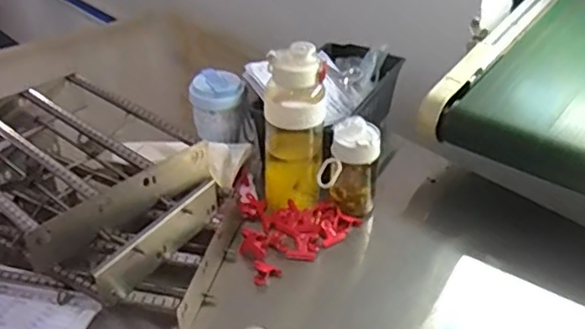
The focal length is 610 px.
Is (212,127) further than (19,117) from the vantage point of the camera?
Yes

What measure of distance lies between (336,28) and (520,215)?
1.537 m

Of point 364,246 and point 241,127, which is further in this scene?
point 241,127

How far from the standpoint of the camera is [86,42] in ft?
5.722

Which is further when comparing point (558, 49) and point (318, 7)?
point (318, 7)

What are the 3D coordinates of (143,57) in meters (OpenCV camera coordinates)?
(-0.459, -0.330, 1.890)

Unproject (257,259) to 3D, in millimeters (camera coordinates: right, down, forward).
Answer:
(-48, 132, 848)

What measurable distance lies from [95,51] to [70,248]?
3.957ft

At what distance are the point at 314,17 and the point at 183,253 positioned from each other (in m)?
1.860

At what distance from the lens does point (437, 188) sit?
41.51 inches

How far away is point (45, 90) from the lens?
0.937 meters

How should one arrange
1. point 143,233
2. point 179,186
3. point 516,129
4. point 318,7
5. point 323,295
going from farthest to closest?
point 318,7, point 323,295, point 516,129, point 179,186, point 143,233

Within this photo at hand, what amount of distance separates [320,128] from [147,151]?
253 mm

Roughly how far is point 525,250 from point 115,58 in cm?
127.8

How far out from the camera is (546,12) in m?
1.083

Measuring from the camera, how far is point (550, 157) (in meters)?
0.866

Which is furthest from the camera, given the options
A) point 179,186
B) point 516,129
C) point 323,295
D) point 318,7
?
point 318,7

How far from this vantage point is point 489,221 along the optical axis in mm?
1153

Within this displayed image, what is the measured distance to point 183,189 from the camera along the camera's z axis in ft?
2.566

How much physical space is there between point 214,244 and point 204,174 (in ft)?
0.307

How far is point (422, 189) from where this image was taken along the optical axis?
1.056 metres

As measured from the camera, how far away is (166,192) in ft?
2.492

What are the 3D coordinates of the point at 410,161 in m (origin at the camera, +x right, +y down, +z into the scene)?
(0.231, -0.006, 1.204)
